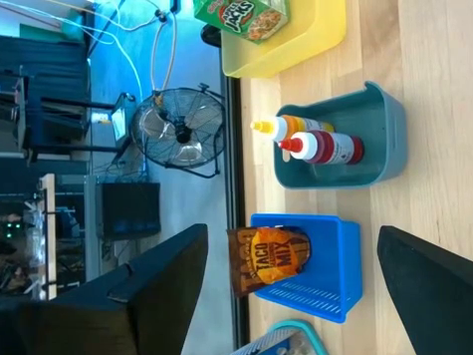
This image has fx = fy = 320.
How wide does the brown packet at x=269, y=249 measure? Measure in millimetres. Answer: 70 millimetres.
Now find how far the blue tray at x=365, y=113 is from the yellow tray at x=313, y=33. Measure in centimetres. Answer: 11.1 centimetres.
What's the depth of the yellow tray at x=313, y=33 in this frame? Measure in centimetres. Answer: 37.3 centimetres.
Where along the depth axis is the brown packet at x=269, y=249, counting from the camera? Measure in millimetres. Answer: 407 millimetres.
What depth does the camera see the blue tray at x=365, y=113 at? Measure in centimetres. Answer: 37.5 centimetres.
